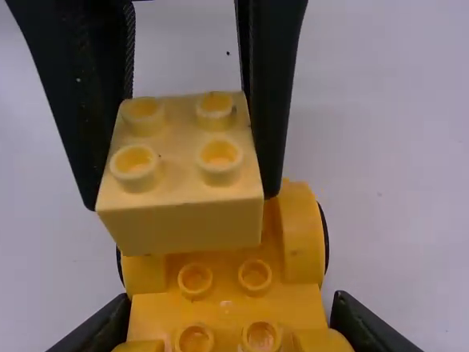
> How far should you strafe to line up with the yellow taxi chassis near (224,307)? Reply in plain English.
Approximately 3 millimeters to the left.
> Is the yellow taxi chassis near (224,307) higher or lower than the gripper's aim point in the wrist camera, and by what distance? Reply in plain English.
Target offset 11 millimeters up.
